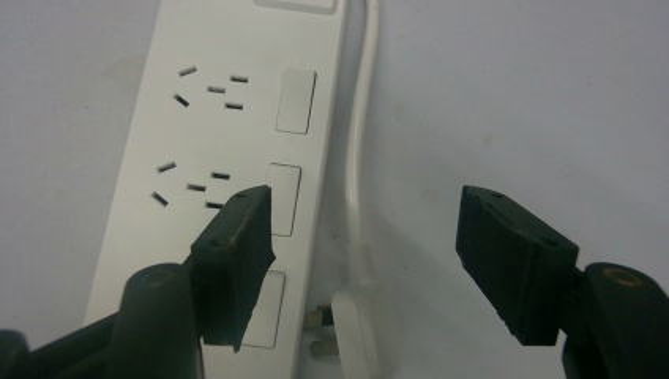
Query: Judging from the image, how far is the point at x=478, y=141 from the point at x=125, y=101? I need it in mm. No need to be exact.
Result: around 182 mm
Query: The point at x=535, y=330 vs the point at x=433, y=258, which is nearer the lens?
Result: the point at x=535, y=330
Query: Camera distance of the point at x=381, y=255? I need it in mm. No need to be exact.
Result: around 163 mm
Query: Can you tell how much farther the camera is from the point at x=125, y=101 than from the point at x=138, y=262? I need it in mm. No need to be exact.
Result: around 37 mm
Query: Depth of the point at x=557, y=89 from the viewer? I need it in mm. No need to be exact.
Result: around 178 mm
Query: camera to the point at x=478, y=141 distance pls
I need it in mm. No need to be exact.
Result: around 173 mm
